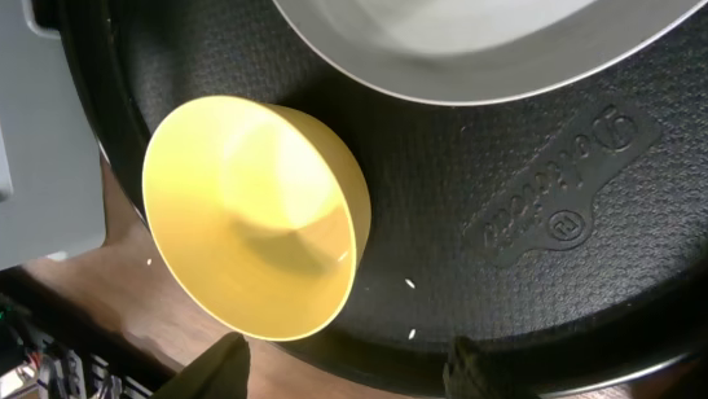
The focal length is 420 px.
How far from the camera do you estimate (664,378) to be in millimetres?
186

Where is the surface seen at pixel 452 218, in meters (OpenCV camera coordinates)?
(0.046, 0.009, 0.199)

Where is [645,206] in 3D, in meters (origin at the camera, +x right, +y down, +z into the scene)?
(0.113, 0.003, 0.164)

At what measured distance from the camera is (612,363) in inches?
6.93

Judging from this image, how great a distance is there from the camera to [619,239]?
17.2 centimetres

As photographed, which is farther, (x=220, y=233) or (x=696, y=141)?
(x=220, y=233)

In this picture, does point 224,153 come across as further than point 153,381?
No

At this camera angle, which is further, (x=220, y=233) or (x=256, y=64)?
(x=220, y=233)

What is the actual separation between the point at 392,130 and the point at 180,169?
0.110 meters

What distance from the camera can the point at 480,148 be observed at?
18.3 centimetres

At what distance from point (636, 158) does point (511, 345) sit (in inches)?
4.08

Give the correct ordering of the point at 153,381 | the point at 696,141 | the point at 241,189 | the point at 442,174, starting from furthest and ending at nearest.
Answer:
the point at 153,381, the point at 241,189, the point at 442,174, the point at 696,141

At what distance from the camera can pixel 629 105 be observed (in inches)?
6.11

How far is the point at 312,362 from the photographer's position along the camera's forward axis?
0.247m

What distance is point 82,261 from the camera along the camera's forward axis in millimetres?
359

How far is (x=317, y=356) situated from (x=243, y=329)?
54 millimetres

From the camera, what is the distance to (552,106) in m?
0.166

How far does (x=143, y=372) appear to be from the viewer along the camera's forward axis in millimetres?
365

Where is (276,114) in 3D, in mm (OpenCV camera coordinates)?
(-31, -33, 165)

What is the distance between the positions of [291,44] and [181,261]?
12.7cm

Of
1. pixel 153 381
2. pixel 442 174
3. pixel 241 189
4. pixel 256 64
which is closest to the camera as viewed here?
pixel 442 174

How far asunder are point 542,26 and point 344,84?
86mm

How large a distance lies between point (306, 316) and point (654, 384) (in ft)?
0.531
